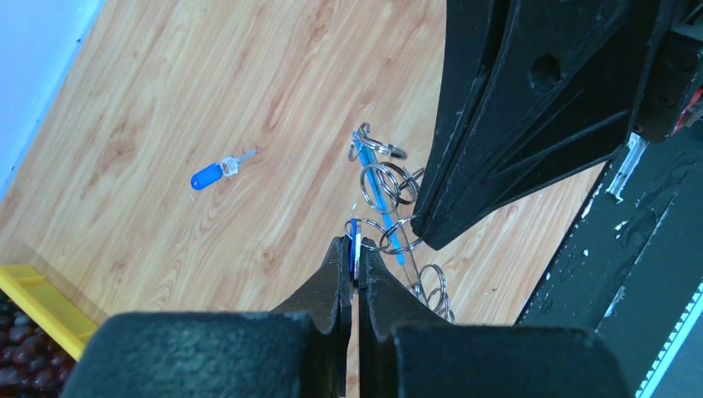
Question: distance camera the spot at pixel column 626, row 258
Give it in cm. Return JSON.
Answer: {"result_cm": 35.2}

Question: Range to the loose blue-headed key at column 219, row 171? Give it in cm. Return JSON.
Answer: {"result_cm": 46.2}

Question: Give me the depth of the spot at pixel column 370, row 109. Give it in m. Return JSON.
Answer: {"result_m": 0.427}

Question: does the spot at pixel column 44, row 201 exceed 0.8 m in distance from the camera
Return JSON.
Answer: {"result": false}

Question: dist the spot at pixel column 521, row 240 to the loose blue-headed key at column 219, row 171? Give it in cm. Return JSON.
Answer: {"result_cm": 37.1}

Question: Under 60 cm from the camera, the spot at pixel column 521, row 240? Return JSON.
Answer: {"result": true}

